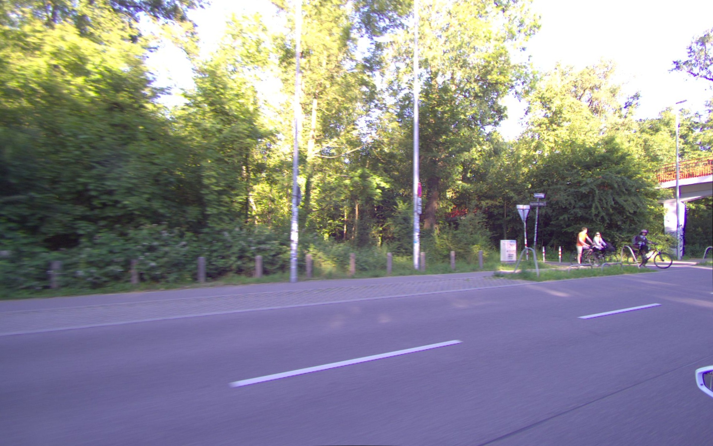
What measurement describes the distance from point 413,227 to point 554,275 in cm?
545

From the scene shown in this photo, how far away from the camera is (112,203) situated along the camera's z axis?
10692 millimetres

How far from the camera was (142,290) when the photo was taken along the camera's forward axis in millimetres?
9055

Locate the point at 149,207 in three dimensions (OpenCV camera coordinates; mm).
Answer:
(-5939, -486, 10339)

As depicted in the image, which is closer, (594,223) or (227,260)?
(227,260)

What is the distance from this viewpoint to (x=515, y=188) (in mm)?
29419

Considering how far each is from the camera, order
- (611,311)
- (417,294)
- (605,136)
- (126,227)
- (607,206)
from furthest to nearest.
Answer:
1. (605,136)
2. (607,206)
3. (126,227)
4. (417,294)
5. (611,311)

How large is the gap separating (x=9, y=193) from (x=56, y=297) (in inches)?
134

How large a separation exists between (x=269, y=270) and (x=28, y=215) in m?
6.22

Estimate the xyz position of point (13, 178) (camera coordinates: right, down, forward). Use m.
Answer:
(-8.10, -1.06, 8.57)

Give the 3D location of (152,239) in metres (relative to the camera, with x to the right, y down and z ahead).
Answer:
(-5.53, 0.37, 9.76)

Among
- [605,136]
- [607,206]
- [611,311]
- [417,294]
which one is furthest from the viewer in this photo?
[605,136]

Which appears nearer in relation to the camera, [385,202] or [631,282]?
[631,282]

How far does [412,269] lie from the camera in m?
14.2

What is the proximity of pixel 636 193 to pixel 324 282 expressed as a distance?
2279cm

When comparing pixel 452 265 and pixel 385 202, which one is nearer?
pixel 452 265

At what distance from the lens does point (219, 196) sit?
12422 mm

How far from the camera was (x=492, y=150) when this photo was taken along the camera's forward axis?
77.6 ft

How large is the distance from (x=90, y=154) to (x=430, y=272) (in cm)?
1120

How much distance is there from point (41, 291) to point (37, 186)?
10.7ft

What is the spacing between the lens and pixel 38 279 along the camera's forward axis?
8.59 metres

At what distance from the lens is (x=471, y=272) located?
1280 cm

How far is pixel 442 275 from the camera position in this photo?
39.1ft
